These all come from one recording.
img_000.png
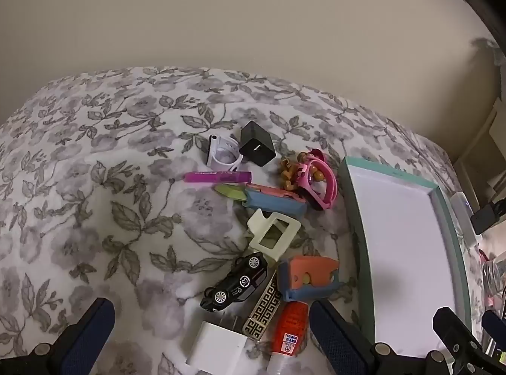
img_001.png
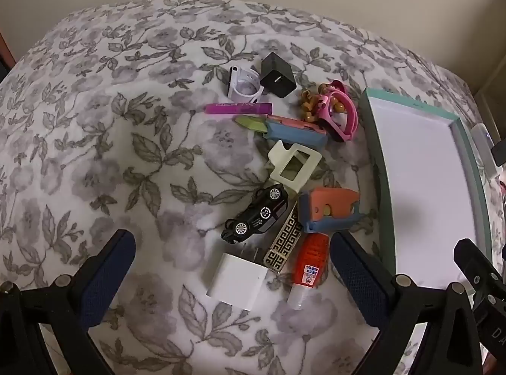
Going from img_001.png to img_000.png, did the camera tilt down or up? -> Up.
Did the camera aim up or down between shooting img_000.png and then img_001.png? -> Down.
